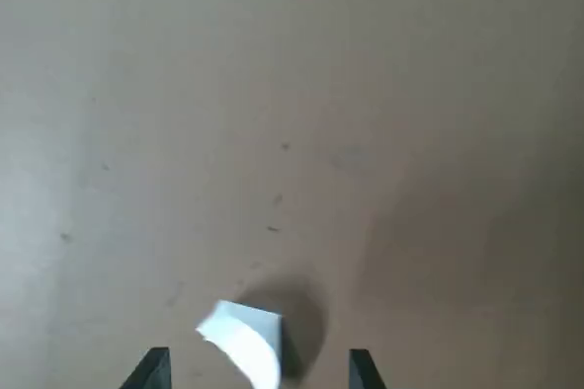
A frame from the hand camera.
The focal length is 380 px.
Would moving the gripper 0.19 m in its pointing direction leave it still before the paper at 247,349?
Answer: No.
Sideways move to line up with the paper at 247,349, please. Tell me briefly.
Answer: Approximately 0.014 m to the left.
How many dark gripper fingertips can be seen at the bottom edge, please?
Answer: There are two dark gripper fingertips at the bottom edge.
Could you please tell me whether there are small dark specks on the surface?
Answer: Yes, there are.
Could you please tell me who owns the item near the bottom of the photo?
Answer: I'm sorry, but the photo can't tell me who owns it.
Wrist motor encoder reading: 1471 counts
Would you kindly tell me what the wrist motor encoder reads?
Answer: The wrist motor encoder reads 1471 counts.
